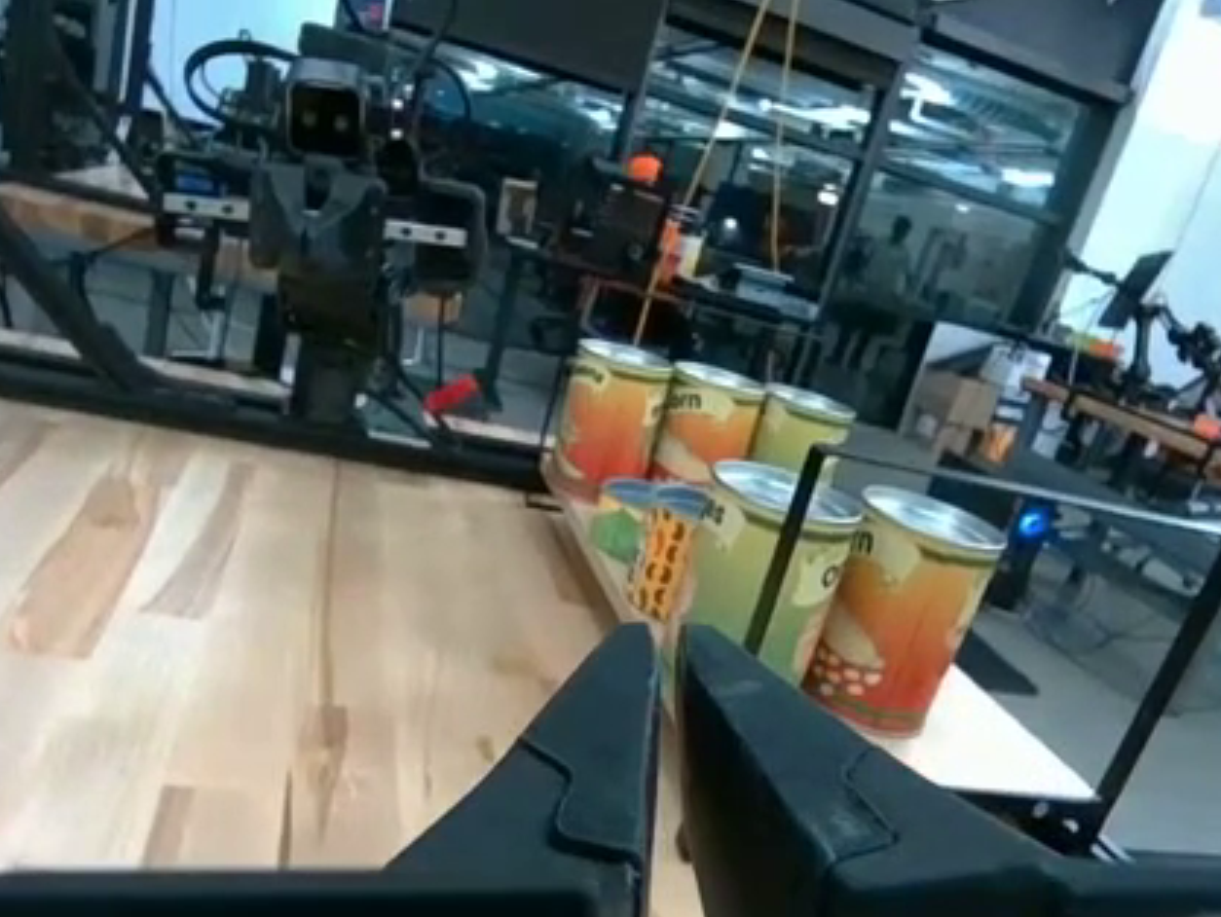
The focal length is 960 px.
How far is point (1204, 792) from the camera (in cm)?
229.1
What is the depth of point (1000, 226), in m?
4.528
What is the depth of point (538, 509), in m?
0.644
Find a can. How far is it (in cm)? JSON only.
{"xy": [927, 550], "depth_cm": 40.6}
